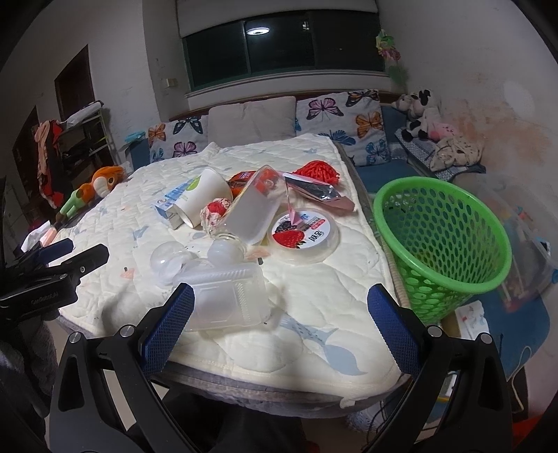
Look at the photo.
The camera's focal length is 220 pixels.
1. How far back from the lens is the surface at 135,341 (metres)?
0.059
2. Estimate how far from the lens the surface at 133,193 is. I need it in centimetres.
53.5
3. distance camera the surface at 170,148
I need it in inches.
49.8
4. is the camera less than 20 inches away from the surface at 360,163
nope
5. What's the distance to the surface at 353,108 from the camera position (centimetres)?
108.9
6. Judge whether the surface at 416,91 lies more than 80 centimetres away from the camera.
yep
